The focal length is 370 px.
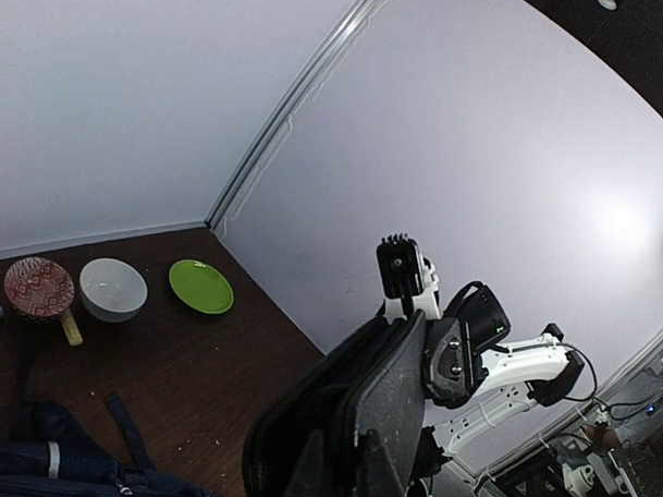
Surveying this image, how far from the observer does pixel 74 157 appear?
1.659ft

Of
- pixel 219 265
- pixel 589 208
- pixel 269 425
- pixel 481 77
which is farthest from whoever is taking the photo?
pixel 219 265

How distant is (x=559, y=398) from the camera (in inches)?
19.06

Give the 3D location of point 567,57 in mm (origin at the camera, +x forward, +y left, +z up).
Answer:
(596, -497, 410)

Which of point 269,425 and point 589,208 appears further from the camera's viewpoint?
point 589,208

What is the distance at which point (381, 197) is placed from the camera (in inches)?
32.40

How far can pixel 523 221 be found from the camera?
69.4 centimetres

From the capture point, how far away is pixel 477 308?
14.12 inches

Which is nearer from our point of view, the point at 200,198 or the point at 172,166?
the point at 172,166

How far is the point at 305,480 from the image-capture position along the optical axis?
68 mm

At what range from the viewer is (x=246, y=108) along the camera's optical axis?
786 millimetres

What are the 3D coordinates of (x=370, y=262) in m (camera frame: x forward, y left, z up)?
(0.853, -0.091, -0.032)

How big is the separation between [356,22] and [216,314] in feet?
2.436

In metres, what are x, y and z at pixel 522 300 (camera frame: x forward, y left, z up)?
(0.713, -0.410, -0.110)

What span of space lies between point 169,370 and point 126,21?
552 mm

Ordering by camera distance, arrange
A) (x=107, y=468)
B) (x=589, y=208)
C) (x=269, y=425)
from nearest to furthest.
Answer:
(x=269, y=425) < (x=107, y=468) < (x=589, y=208)

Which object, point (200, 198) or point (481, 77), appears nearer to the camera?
point (481, 77)

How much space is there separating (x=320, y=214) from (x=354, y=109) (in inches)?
10.44

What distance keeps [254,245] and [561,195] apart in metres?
0.771

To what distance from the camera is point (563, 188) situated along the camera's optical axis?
2.125 ft

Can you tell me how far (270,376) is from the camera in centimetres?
69.4

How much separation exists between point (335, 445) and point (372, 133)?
79.1 centimetres

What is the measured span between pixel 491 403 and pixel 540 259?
0.322m
